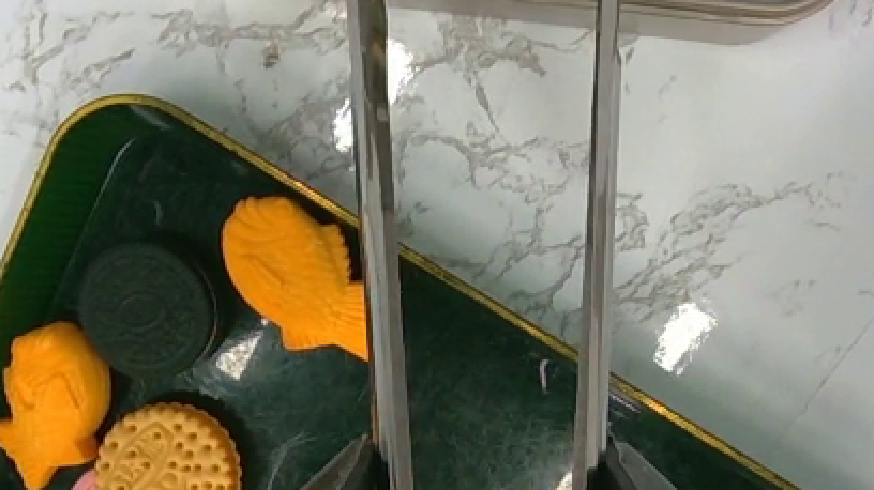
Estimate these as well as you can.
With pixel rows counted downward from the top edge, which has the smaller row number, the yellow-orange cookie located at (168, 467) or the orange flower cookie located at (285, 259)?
The orange flower cookie

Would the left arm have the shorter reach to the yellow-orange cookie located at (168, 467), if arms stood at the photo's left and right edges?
Yes

